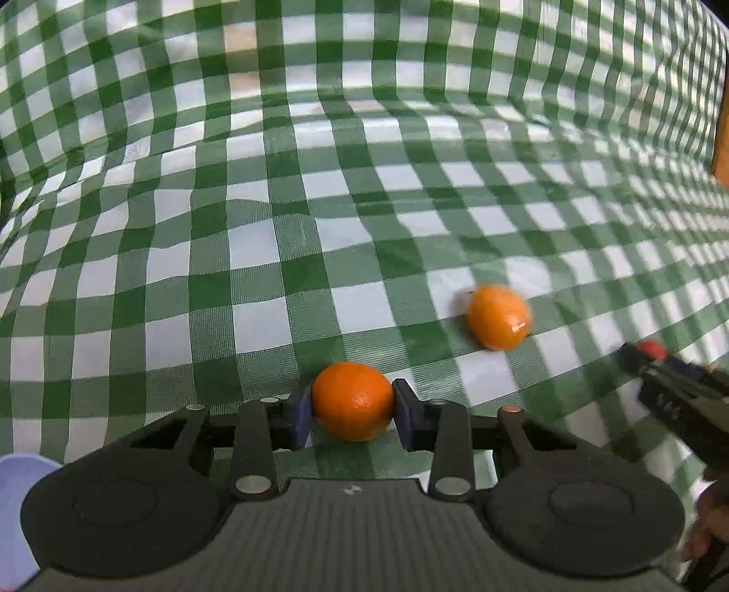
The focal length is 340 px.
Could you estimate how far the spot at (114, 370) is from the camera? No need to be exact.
17 centimeters
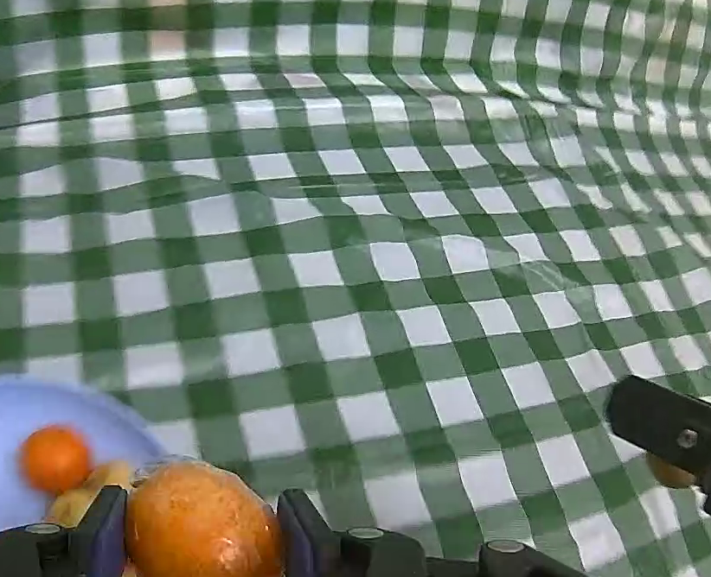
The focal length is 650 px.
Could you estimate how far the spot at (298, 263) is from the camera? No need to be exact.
44 centimeters
